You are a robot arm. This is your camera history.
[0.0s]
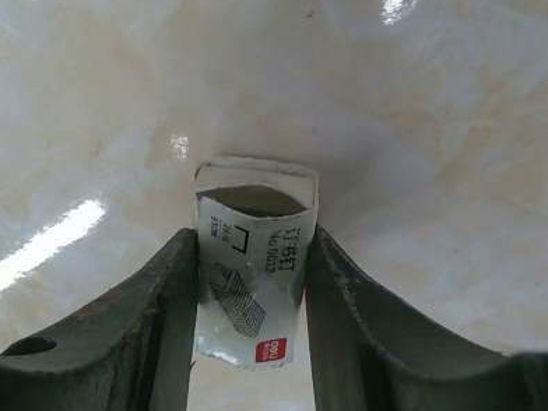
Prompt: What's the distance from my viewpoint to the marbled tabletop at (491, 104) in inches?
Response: ~5.2 inches

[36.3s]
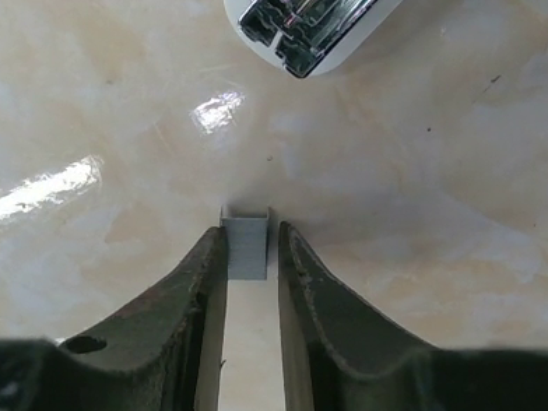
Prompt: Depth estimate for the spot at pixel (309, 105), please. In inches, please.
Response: ~5.1 inches

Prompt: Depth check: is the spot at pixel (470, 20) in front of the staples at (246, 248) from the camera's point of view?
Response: Yep

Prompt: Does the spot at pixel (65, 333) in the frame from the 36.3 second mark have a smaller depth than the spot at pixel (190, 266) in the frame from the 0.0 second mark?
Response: Nope

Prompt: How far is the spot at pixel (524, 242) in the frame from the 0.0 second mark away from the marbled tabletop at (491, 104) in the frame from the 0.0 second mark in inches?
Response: ~1.8 inches

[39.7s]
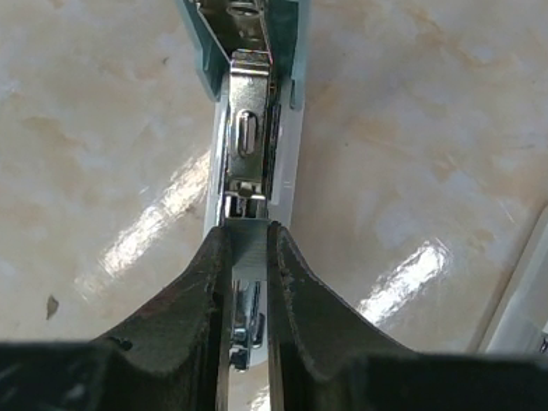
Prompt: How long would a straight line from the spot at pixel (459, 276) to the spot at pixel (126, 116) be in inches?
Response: ~5.2 inches

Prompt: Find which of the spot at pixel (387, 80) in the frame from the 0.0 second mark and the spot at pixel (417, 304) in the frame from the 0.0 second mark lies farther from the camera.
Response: The spot at pixel (417, 304) in the frame from the 0.0 second mark

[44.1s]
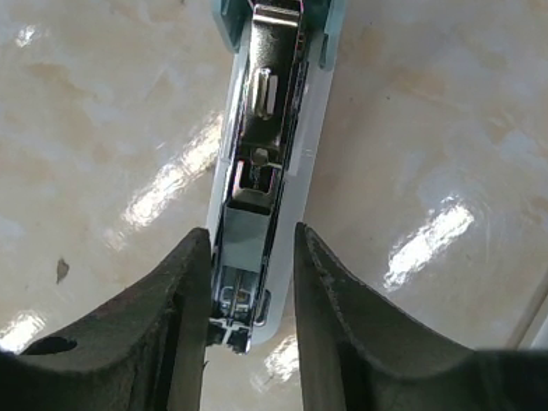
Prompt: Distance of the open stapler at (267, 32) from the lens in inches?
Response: ~4.8 inches

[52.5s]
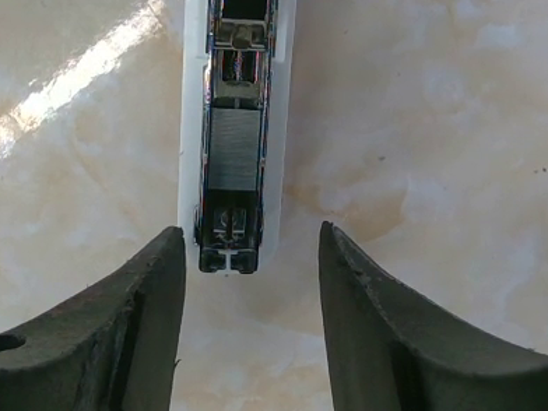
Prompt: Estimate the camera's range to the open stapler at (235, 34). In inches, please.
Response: ~4.7 inches

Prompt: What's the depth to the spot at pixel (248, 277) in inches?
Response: ~6.9 inches

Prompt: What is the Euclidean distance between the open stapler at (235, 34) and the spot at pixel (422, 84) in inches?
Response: ~2.7 inches

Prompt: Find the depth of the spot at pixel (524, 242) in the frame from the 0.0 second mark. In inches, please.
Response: ~6.1 inches

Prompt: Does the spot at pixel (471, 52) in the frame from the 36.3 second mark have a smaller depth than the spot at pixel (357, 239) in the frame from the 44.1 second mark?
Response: Yep

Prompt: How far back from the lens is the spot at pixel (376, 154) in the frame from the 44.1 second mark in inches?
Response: ~6.8 inches

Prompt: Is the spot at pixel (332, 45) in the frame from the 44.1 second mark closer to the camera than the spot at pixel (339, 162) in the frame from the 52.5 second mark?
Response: Yep

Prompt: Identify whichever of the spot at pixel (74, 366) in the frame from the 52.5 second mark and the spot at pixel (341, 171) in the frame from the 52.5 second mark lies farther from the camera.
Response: The spot at pixel (341, 171) in the frame from the 52.5 second mark

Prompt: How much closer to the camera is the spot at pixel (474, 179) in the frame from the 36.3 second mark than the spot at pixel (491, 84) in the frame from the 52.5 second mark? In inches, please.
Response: 1.2 inches

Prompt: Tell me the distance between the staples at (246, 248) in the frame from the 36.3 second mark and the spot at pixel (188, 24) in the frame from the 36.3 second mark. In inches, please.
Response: ~2.5 inches

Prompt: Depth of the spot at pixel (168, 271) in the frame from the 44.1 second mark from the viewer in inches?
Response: ~4.3 inches

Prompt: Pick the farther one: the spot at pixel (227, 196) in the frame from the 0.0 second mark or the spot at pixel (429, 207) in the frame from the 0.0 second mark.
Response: The spot at pixel (429, 207) in the frame from the 0.0 second mark

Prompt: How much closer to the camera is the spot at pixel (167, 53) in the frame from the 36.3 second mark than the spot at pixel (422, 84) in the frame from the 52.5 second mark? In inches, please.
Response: 1.4 inches

